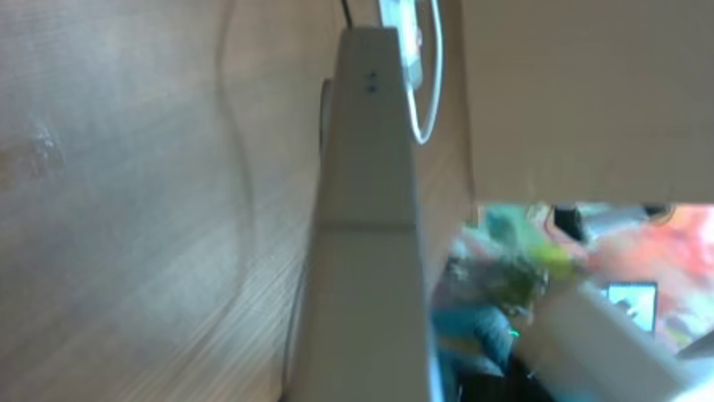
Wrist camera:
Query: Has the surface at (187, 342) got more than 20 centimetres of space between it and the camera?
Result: yes
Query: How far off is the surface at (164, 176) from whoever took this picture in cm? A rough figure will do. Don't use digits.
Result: twenty-nine centimetres
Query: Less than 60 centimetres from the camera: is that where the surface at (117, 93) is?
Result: yes
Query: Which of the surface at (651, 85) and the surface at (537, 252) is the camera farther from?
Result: the surface at (537, 252)
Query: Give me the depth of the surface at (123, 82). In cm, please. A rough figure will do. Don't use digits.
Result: twenty-six centimetres
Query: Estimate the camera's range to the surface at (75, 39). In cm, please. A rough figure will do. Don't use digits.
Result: twenty-three centimetres
